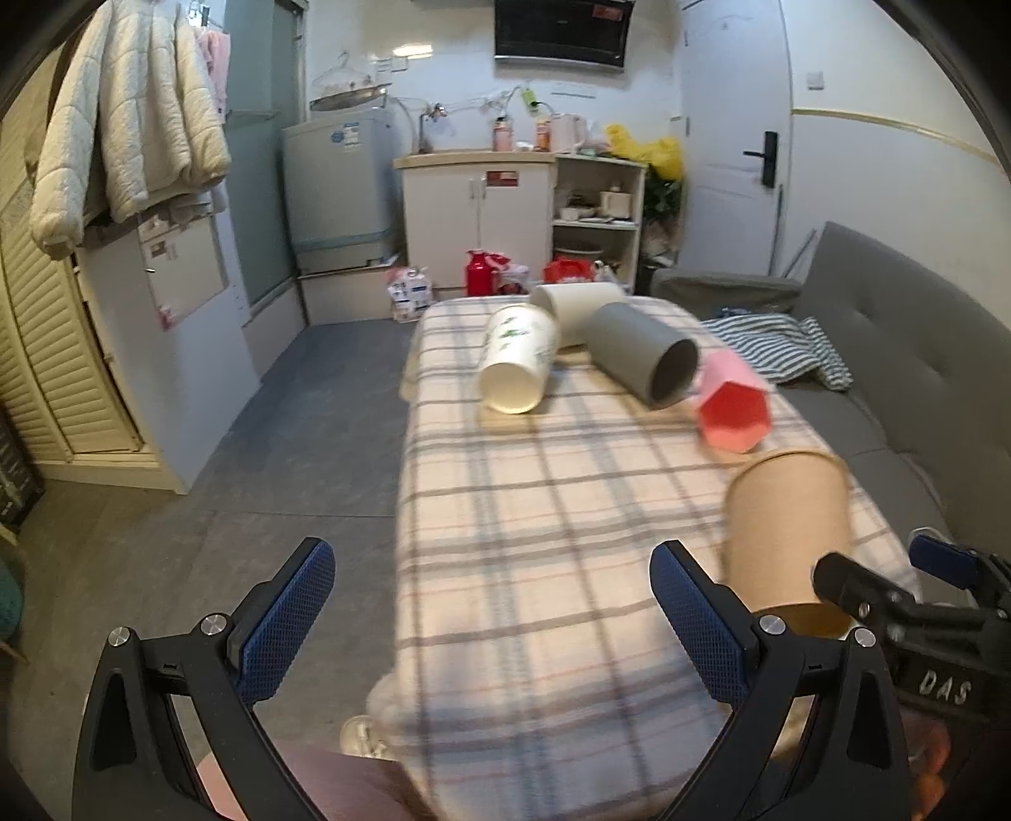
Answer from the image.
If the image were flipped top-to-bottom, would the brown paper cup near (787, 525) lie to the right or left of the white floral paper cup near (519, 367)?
right
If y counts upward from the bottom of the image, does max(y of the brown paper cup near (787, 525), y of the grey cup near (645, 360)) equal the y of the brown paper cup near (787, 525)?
no
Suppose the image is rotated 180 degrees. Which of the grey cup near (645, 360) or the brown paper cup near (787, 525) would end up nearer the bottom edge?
the grey cup
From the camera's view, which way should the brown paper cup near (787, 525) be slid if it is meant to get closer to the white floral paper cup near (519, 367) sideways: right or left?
left
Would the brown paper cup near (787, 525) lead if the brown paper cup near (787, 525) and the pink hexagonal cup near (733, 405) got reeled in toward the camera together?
yes
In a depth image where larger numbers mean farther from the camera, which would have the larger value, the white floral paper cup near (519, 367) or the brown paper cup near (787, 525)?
the white floral paper cup
